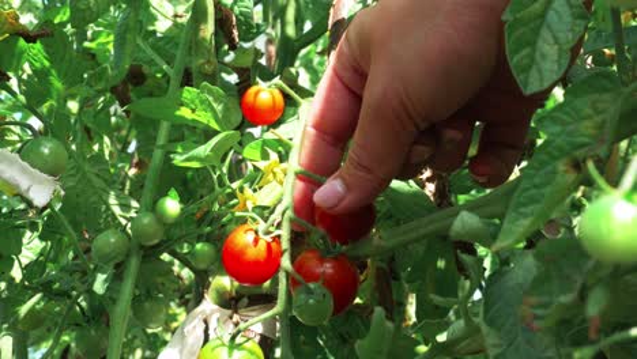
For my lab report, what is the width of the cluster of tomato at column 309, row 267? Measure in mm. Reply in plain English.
My estimate is 58 mm.

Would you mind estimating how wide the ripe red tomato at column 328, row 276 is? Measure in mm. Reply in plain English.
About 27 mm, judging by the image.

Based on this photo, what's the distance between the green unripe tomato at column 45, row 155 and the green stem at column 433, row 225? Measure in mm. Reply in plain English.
It comes to 179 mm.

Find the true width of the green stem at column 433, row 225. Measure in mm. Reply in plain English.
Just about 9 mm.

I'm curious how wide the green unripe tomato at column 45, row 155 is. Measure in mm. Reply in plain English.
About 21 mm.

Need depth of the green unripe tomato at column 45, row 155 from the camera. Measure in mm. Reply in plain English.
Looks like 606 mm.

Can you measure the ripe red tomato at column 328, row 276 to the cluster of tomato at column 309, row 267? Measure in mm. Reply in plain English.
Close to 11 mm.

